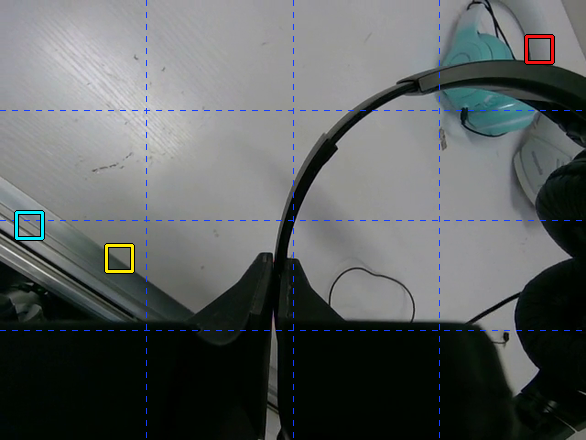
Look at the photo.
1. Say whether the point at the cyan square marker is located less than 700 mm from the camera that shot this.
Yes.
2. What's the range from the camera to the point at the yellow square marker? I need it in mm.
360
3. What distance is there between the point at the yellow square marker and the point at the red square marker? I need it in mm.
628
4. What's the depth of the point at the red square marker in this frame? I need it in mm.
519
